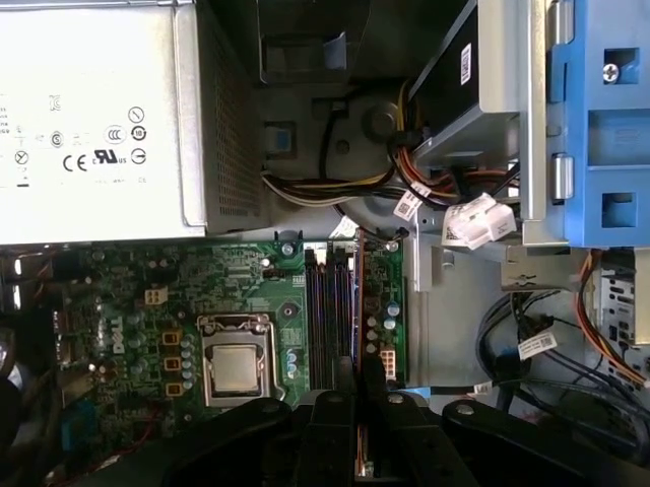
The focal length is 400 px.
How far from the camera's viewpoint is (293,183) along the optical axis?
0.265 meters

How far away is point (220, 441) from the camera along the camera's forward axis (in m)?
0.091

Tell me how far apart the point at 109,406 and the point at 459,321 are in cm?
26.3

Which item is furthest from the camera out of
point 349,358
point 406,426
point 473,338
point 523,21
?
point 473,338

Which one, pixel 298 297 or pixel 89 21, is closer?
pixel 89 21

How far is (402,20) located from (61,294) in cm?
25.2

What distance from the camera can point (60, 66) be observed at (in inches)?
5.15

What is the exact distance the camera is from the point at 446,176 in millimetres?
261

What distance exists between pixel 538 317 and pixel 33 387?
33.1 cm

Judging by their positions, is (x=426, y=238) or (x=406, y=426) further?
(x=426, y=238)

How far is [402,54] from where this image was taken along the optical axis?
21.3cm

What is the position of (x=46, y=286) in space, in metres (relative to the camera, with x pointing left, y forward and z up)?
(0.175, 0.248, -0.024)

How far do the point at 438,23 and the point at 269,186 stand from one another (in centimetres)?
13.9

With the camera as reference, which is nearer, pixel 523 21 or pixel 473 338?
pixel 523 21

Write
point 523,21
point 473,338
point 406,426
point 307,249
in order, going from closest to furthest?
1. point 406,426
2. point 523,21
3. point 307,249
4. point 473,338

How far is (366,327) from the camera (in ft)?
0.887

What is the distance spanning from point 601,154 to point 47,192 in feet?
0.598

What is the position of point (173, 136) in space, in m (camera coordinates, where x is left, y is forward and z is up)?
(0.051, 0.132, 0.037)

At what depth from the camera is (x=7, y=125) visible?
132 mm

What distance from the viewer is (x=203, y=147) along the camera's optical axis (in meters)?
0.134

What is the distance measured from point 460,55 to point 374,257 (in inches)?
6.05

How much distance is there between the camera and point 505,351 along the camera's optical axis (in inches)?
11.70

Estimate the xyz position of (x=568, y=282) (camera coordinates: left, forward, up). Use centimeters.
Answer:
(-14.5, 23.8, -2.1)
